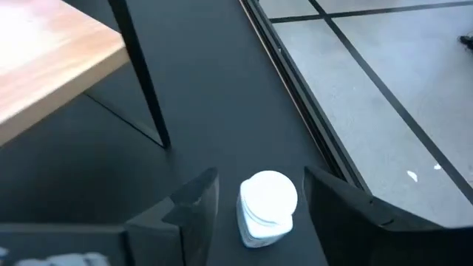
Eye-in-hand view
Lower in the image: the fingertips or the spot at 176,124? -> the fingertips
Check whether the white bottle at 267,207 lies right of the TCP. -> yes
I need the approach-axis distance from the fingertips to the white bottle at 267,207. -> 0.044 metres
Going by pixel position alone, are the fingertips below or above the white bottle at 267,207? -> above
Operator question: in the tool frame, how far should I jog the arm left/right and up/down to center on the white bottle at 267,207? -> right: 0.011 metres, then down: 0.052 metres
